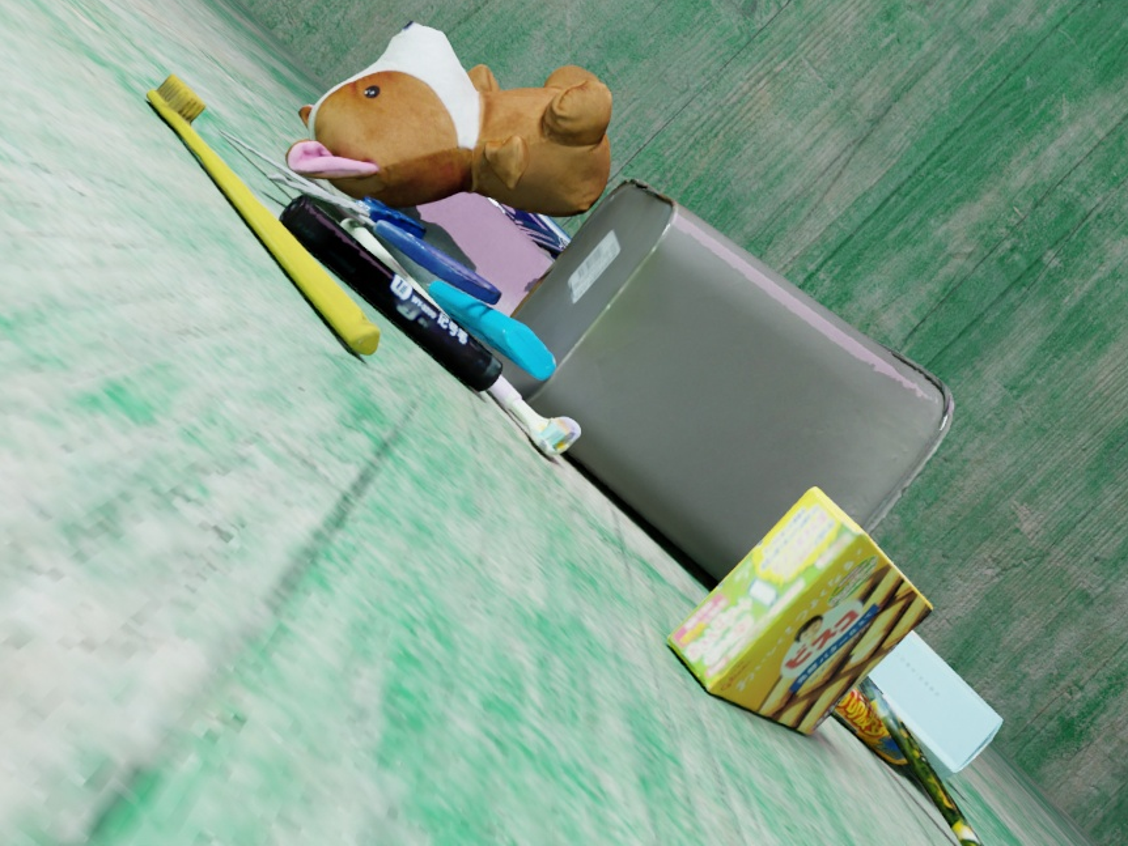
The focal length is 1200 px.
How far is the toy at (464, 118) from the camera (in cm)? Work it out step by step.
Endpoints: (302, 107), (604, 190)
True size ≈ 19.8 cm
Size in the image = √((604 - 302)² + (190 - 107)²) = 313 px
Distance = focal length × true size / size in the image = 1200 × 19.8 / 313 = 75.9 cm
